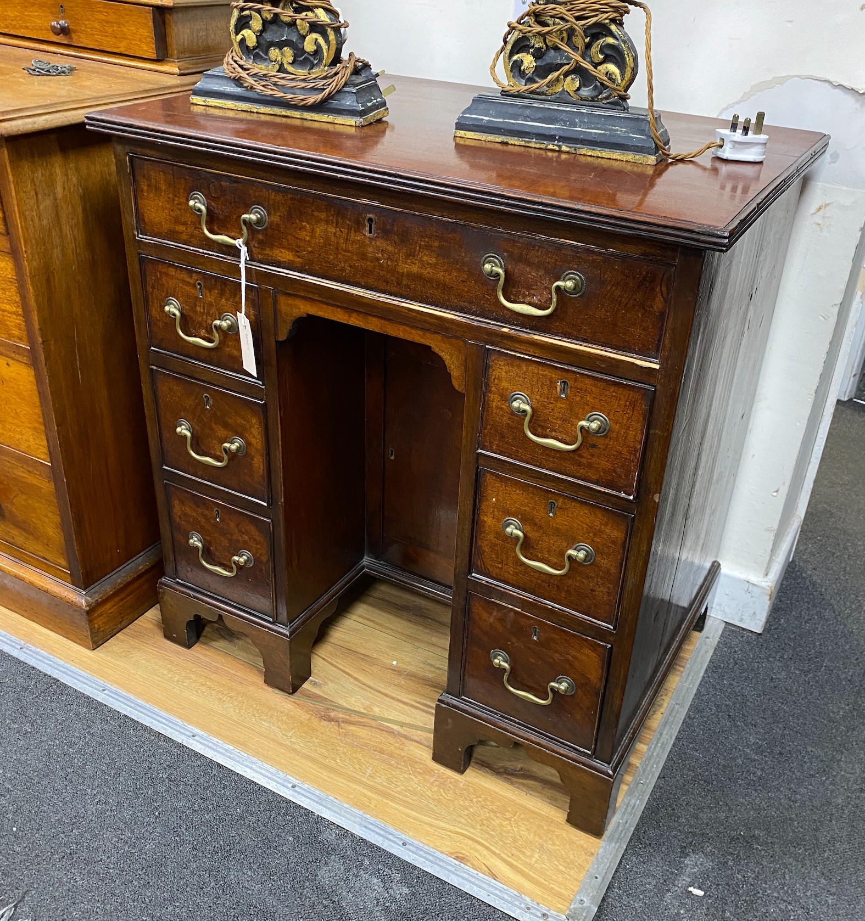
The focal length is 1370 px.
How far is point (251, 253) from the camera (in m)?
1.543
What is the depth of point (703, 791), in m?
1.723
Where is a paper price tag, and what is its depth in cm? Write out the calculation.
Position in the image: (245, 320)
Edges: (239, 240), (252, 376)
Size in pixels = √((252 − 239)² + (376 − 240)²) = 137 px
Actual size ≈ 15.8 cm
Distance = focal length × actual size ÷ size in pixels = 1370 × 15.8 ÷ 137 = 158.0 cm
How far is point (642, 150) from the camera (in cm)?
144.8
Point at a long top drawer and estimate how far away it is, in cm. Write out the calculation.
Position in the image: (416, 257)
Edges: (137, 191), (663, 312)
Size in pixels = √((663 − 137)² + (312 − 191)²) = 540 px
Actual size ≈ 56.7 cm
Distance = focal length × actual size ÷ size in pixels = 1370 × 56.7 ÷ 540 = 143.8 cm
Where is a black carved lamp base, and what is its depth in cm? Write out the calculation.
Position in the image: (563, 127)
Edges: (459, 116), (668, 140)
Size in pixels = √((668 − 459)² + (140 − 116)²) = 210 px
Actual size ≈ 22.6 cm
Distance = focal length × actual size ÷ size in pixels = 1370 × 22.6 ÷ 210 = 147.4 cm
